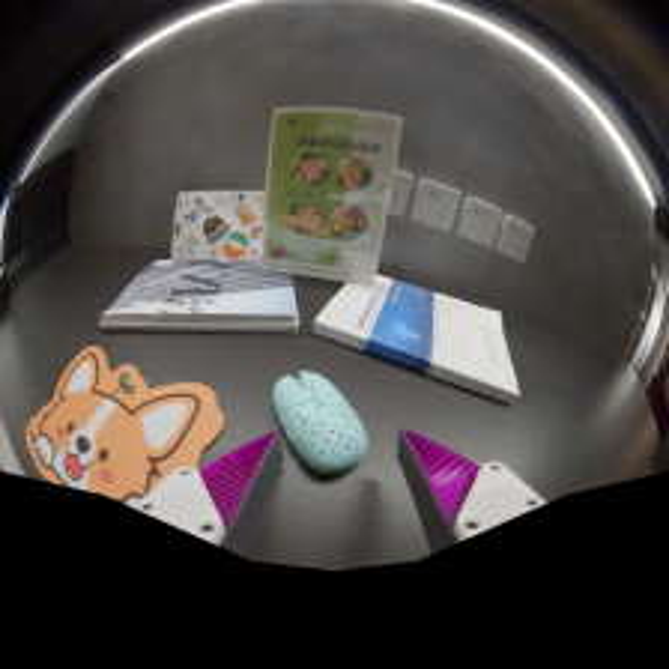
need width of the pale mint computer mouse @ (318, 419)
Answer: ~5.1 centimeters
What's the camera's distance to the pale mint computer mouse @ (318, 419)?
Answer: ~19.3 centimeters
